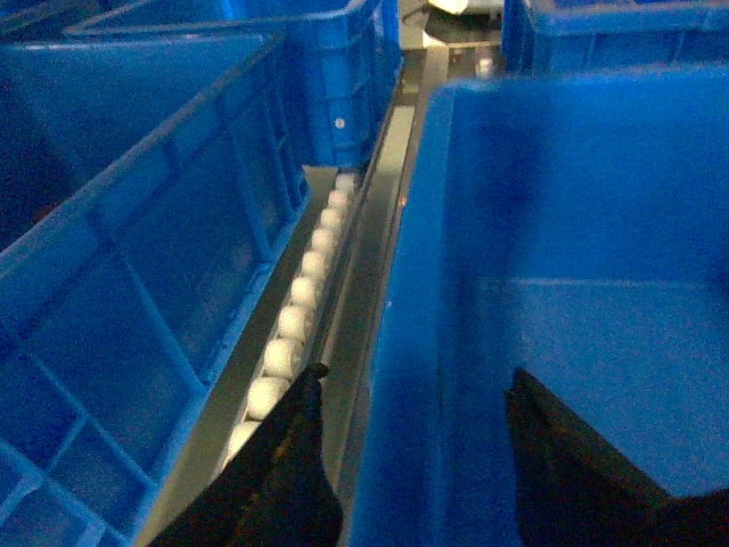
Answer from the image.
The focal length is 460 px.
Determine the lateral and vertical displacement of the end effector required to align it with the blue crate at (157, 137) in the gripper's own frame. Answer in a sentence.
Correction is 13.1 cm left and 1.0 cm up.
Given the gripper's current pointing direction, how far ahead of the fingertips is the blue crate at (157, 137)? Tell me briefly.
About 19.2 cm along the axis.
